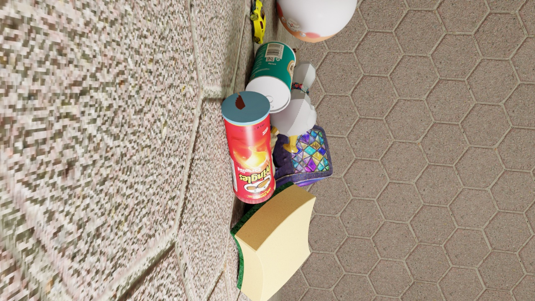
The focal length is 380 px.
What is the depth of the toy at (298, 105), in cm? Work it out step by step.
Edge pixels: (308, 61), (290, 152)
Actual size across the view ≈ 26.0 cm
Size in the image = √((308 − 290)² + (152 − 61)²) = 93 px
Depth = focal length × actual size / size in the image = 380 × 26.0 / 93 = 106.2 cm
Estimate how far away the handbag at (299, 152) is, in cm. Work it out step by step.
Edge pixels: (314, 125), (314, 182)
Actual size across the view ≈ 18.6 cm
Size in the image = 182 − 125 = 57 px
Depth = focal length × actual size / size in the image = 380 × 18.6 / 57 = 124.0 cm
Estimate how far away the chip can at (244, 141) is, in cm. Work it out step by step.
Edge pixels: (244, 91), (252, 204)
Actual size across the view ≈ 20.7 cm
Size in the image = √((252 − 244)² + (204 − 91)²) = 113 px
Depth = focal length × actual size / size in the image = 380 × 20.7 / 113 = 69.6 cm
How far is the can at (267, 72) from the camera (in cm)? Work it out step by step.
Edge pixels: (289, 46), (269, 111)
Actual size across the view ≈ 15.5 cm
Size in the image = √((289 − 269)² + (111 − 46)²) = 68 px
Depth = focal length × actual size / size in the image = 380 × 15.5 / 68 = 86.6 cm
